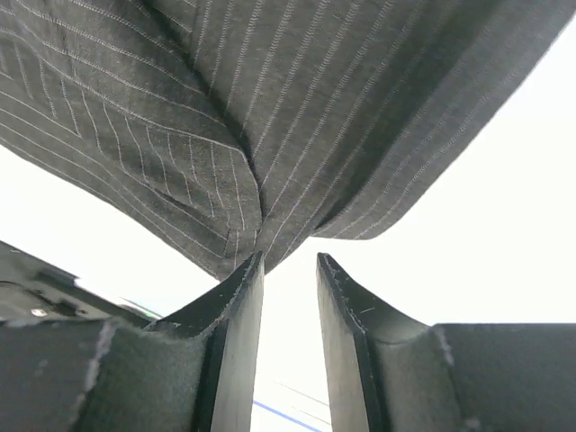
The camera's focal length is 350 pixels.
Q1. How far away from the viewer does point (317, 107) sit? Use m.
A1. 0.176 metres.

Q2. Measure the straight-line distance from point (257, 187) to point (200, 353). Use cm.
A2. 16.1 centimetres.

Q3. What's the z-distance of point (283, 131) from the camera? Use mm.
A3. 186 millimetres.

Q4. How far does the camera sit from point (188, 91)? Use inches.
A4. 7.1 inches.

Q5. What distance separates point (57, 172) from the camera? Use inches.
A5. 9.7 inches.

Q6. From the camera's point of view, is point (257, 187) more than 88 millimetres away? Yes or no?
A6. Yes.

